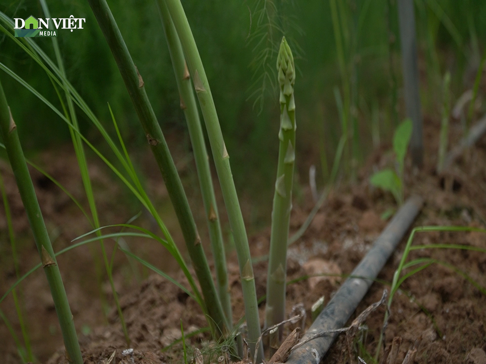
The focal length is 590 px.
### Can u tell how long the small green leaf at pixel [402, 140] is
5.0 cm

